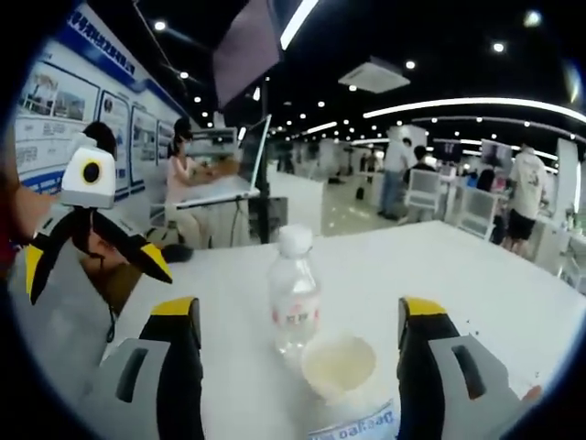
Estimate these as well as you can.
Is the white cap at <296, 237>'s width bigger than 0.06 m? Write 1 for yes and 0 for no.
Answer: 0
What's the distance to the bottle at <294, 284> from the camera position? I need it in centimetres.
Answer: 16.8 cm
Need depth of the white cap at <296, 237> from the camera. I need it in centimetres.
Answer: 17.3 cm
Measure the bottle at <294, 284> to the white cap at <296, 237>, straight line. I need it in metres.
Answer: 0.043 m
